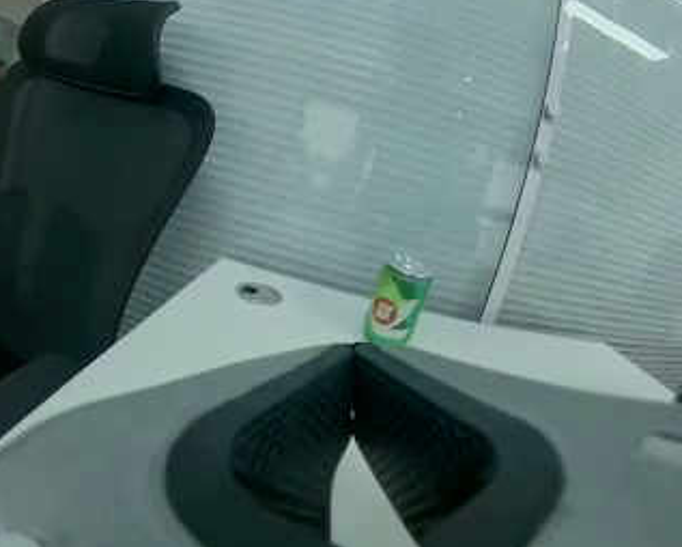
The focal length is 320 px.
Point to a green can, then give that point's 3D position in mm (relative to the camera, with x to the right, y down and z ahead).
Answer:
(403, 304), at (75, 39, 394)

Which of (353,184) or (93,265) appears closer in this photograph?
(93,265)

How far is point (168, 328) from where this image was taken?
332 millimetres

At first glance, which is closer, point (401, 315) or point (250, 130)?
point (401, 315)

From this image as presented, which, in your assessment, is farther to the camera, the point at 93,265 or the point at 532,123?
the point at 532,123

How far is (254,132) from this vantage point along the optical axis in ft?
1.763

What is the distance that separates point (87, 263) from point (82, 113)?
0.243 m

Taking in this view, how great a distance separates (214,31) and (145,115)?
0.225m

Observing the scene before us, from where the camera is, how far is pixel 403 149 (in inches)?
21.40

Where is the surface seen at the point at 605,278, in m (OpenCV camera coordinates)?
(0.596, 0.043, 0.623)

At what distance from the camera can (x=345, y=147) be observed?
1.786 ft

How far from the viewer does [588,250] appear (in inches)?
23.62

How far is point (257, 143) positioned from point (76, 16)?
39.7 centimetres

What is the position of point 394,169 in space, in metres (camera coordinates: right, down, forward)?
(0.097, -0.186, 0.556)

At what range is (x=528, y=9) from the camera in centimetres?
43.9

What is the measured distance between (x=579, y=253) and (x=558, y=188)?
0.512 ft

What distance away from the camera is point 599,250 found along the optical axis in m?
0.600

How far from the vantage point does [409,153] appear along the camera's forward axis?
0.546 m
